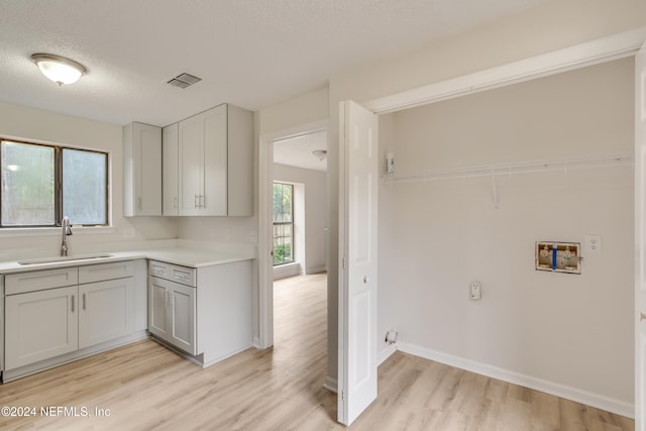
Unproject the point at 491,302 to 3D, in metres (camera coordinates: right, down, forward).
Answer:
(1.43, 0.74, 2.56)

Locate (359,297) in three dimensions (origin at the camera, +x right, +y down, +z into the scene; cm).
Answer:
(25, 55, 201)

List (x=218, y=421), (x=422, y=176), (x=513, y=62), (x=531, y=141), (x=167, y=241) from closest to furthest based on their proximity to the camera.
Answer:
(x=513, y=62) → (x=218, y=421) → (x=531, y=141) → (x=422, y=176) → (x=167, y=241)

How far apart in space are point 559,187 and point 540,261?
1.92ft

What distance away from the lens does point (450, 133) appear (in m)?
2.76

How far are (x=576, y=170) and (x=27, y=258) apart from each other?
16.0 ft

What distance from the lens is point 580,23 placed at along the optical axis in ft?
4.78

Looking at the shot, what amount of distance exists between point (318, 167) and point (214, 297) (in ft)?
14.2

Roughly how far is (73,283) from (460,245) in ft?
11.6

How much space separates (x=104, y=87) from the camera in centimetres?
253

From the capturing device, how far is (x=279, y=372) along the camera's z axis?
2615 millimetres

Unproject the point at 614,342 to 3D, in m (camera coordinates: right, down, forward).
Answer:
(2.01, 0.88, 2.08)

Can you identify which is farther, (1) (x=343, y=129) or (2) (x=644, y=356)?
(1) (x=343, y=129)

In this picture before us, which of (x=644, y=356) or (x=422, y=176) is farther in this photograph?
(x=422, y=176)

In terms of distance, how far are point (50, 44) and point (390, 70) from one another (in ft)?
7.16

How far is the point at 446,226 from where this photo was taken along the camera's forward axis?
9.15ft

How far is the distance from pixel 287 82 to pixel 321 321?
2849mm

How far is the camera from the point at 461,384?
95.7 inches

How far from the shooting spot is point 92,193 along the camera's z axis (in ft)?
11.6

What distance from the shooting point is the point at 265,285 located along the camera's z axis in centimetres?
313

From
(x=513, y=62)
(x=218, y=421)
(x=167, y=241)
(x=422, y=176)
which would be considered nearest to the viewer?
(x=513, y=62)

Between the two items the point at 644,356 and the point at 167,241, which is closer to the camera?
the point at 644,356

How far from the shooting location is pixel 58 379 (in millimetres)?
2529
